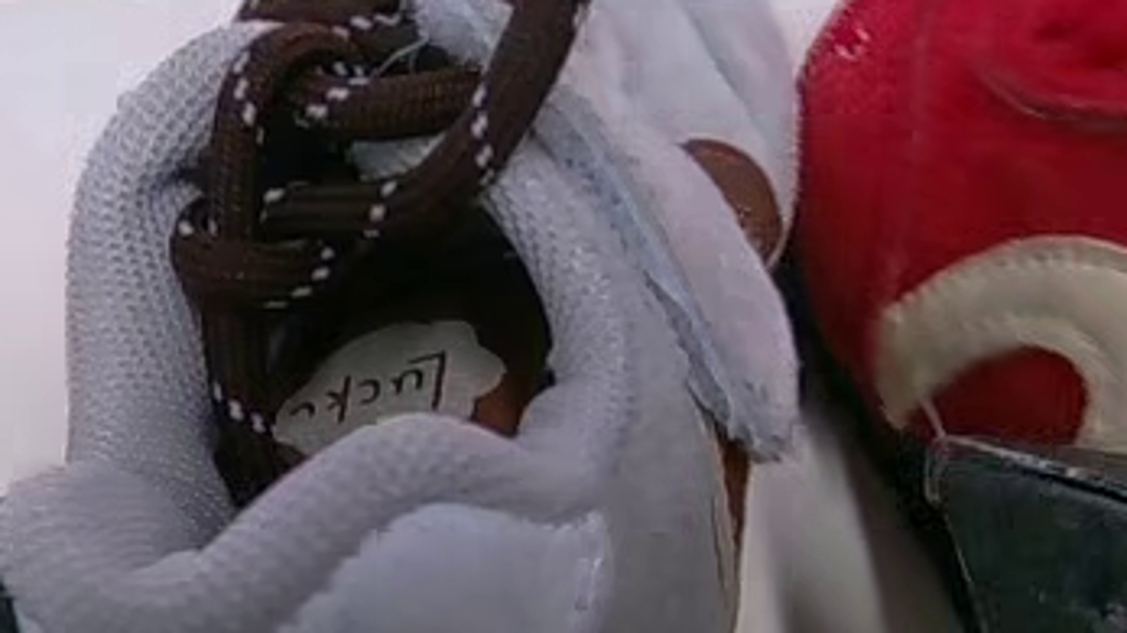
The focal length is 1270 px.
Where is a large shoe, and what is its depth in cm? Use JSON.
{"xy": [371, 566], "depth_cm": 6.5}
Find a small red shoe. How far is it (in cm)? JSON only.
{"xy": [1109, 128], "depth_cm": 10.4}
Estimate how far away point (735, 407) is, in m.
0.080
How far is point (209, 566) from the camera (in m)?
0.067
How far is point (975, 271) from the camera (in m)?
0.114
